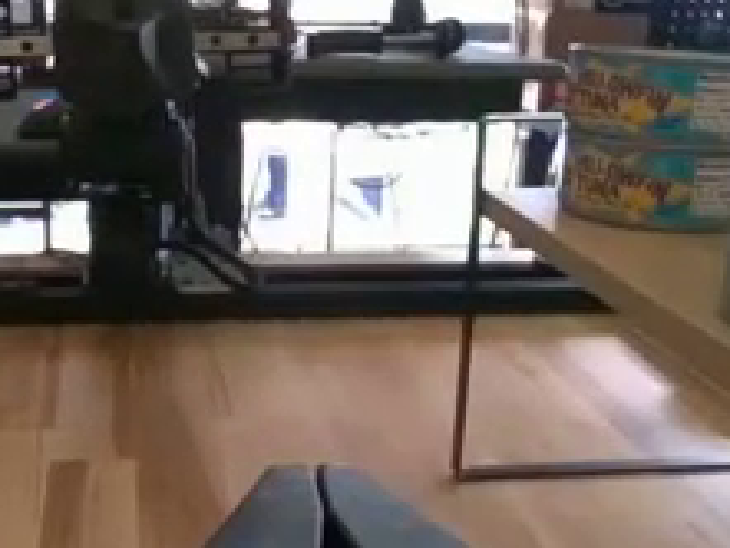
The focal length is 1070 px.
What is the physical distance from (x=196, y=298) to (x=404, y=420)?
214mm

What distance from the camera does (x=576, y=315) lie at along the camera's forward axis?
817 millimetres

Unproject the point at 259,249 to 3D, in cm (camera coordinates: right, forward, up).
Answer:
(-8.8, 87.2, 1.9)

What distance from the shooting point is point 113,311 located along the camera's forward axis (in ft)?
2.448

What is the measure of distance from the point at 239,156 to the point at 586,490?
0.591 m

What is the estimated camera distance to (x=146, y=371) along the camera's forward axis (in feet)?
2.169

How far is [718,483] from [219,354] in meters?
0.307

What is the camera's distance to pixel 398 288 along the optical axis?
0.795m

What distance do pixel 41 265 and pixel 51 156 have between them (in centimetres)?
8.1

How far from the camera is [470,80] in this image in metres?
1.153

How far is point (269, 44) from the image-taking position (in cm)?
59.6

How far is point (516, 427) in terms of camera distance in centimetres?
61.3

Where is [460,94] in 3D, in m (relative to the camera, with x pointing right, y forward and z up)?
(0.095, 1.156, 0.186)

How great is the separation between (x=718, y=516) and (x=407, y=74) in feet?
2.273

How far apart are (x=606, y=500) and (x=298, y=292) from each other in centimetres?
30.6

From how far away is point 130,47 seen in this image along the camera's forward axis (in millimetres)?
514

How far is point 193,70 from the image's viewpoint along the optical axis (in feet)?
1.872

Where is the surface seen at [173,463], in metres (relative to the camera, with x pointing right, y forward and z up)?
(-0.099, 0.540, -0.097)
